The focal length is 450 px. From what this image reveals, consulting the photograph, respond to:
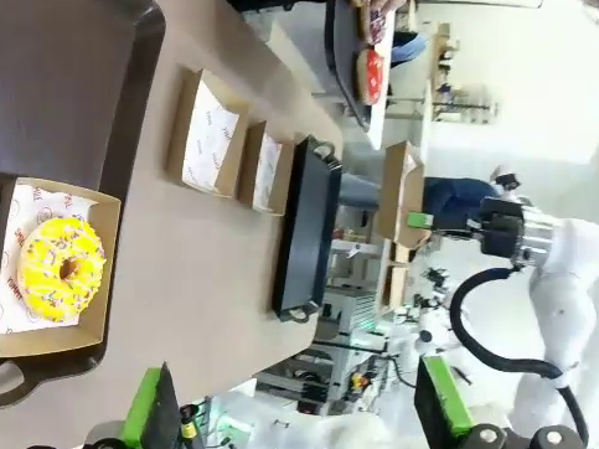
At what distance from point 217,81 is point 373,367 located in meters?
2.67

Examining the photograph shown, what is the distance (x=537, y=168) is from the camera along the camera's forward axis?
4278 mm

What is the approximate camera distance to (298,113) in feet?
2.95

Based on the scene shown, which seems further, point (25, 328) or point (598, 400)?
point (598, 400)

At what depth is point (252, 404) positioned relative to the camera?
1.07 meters

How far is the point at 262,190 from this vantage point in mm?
785

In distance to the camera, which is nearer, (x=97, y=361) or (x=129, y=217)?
(x=97, y=361)

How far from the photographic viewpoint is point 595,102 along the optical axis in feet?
12.70

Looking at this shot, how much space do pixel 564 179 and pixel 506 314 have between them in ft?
5.13

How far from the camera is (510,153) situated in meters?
4.43

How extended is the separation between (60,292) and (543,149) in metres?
4.87

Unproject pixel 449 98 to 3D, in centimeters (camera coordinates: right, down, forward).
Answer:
(167.9, -141.5, 471.6)

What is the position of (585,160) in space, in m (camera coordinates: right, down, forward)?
(2.967, -0.666, 3.969)

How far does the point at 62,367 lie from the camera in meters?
0.37

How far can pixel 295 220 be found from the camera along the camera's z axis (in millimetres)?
908

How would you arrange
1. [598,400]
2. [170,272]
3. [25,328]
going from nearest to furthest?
[25,328] < [170,272] < [598,400]

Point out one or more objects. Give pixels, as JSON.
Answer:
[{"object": "black cable", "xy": [458, 315]}]

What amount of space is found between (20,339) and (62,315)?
45 millimetres
